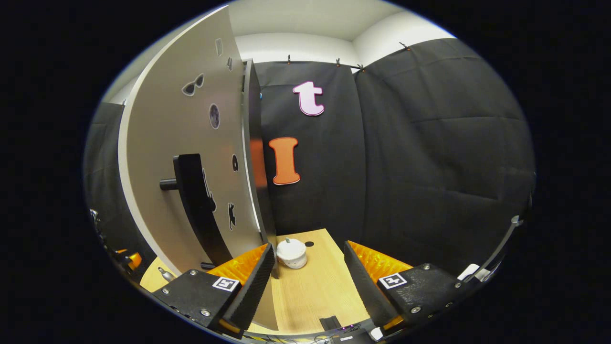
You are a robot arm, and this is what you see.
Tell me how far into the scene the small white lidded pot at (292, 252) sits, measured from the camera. approximately 0.171 m
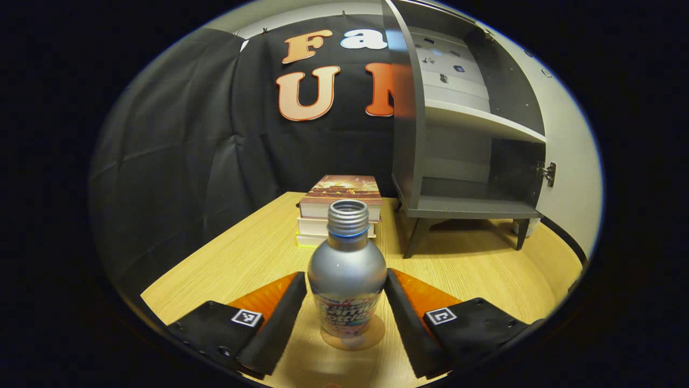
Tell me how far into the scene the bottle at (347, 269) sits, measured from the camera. approximately 0.103 m
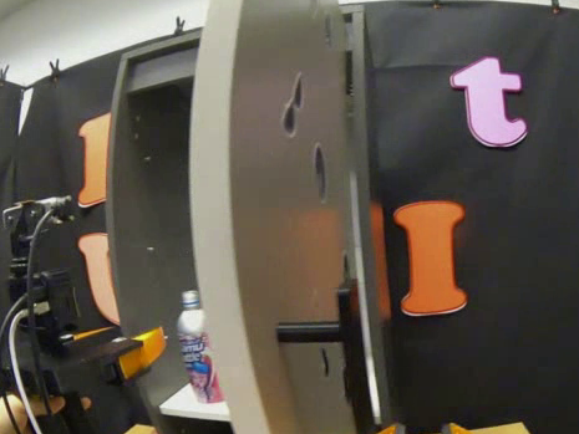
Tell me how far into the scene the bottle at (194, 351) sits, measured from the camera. approximately 0.180 m
